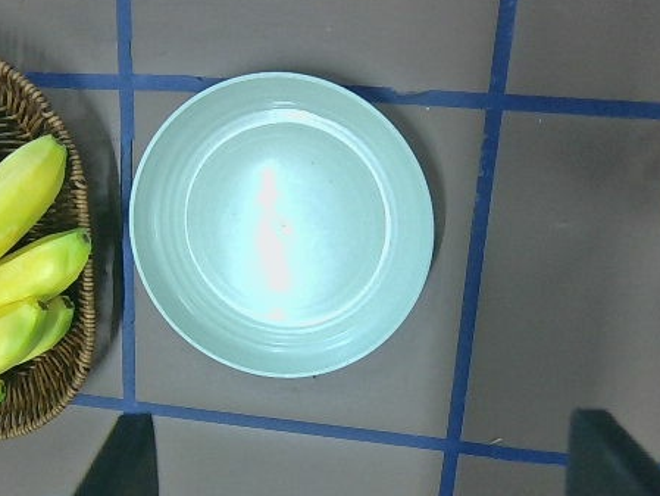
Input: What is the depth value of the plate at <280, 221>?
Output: 45.2 cm
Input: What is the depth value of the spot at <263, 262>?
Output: 45.9 cm
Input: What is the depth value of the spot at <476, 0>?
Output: 41.2 cm
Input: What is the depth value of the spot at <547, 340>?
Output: 45.6 cm
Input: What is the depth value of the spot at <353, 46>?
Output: 42.7 cm
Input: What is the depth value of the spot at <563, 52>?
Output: 41.3 cm
